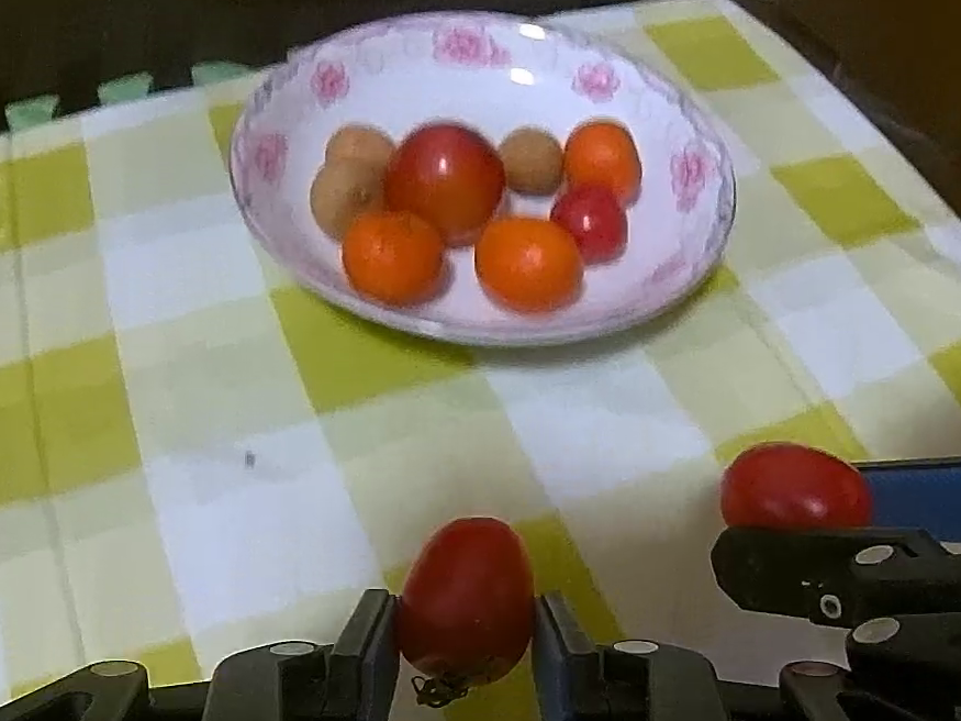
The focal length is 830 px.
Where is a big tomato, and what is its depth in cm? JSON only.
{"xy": [445, 178], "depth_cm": 26.4}
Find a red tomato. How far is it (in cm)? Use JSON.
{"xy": [467, 610], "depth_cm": 14.6}
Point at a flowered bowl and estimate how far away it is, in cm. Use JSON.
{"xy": [679, 275], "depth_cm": 26.3}
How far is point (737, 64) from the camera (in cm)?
38.7
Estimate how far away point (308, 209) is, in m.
0.29
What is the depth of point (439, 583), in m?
0.15
